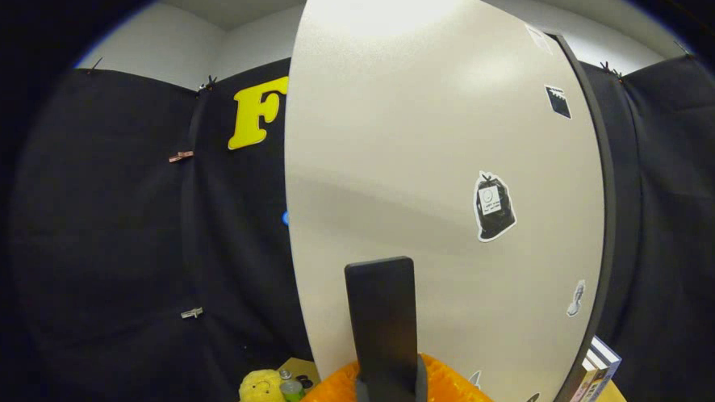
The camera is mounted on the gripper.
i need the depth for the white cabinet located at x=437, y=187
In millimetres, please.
~136 millimetres
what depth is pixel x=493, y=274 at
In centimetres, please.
~13.7 centimetres
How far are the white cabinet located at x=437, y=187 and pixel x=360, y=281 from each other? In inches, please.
~2.7 inches
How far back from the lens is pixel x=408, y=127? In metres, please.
~0.137 metres
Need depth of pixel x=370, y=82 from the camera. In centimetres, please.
~13.8 centimetres
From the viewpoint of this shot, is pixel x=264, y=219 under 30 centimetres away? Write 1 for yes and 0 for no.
0
